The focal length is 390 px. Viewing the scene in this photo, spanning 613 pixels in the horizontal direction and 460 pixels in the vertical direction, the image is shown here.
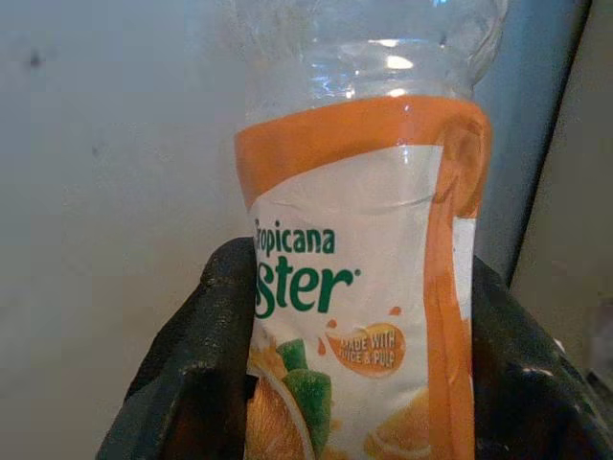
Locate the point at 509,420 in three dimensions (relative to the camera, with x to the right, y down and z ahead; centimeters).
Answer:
(3.2, 2.9, 6.2)

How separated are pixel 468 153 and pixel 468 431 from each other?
0.05 metres

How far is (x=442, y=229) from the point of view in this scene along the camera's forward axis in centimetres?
6.5

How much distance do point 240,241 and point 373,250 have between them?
0.04 metres

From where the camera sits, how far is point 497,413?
0.06m

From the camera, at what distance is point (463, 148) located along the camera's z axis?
0.07 m

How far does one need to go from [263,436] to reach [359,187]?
0.150 feet

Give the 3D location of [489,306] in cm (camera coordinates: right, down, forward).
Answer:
(3.2, 1.3, 6.9)

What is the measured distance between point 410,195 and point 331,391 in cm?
3.4

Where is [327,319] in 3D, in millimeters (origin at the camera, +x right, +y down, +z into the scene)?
(3, 14, 65)

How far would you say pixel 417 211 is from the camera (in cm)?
6.3

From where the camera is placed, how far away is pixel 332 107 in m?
0.07

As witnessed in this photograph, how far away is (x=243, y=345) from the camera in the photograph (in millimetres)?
69

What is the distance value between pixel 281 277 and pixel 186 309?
0.061 feet

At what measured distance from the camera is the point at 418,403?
0.06m

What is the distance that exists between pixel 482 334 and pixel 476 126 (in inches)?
1.38

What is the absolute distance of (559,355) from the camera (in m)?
0.06

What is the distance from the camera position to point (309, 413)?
0.07 m
